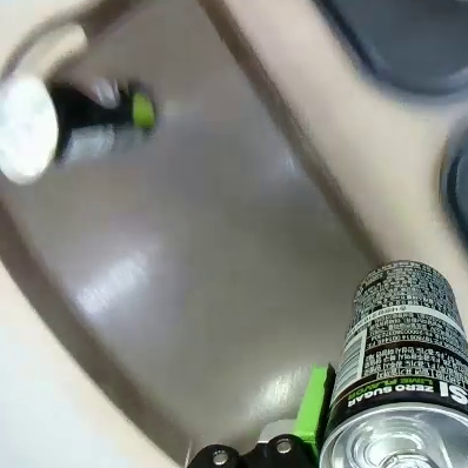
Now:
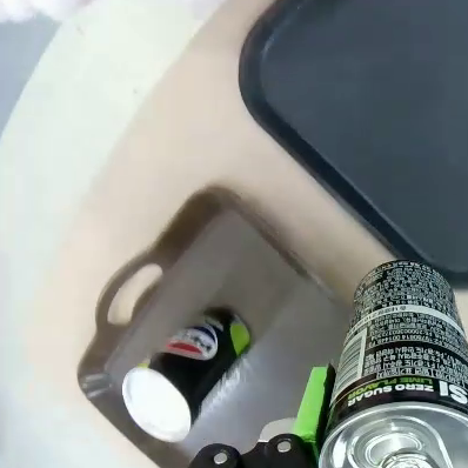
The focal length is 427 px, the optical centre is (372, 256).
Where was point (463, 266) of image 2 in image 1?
[417, 81]
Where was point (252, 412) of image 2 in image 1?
[133, 225]
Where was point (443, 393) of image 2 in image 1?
on the gripper
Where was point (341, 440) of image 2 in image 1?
moved
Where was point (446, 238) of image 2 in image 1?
[405, 45]
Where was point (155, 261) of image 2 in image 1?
[81, 21]
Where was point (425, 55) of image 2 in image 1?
out of view
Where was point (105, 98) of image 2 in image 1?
out of view
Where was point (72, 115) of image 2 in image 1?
out of view
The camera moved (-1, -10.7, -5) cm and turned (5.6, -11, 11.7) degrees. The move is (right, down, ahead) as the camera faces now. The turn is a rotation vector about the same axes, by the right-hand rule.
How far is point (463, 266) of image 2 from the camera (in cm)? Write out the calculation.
Match in image 1: (417, 81)
Lens distortion: too large to triangulate
Depth ~ 31.9 cm
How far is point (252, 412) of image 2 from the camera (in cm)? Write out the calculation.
Match in image 1: (133, 225)
Lens distortion: too large to triangulate
Depth ~ 36.6 cm
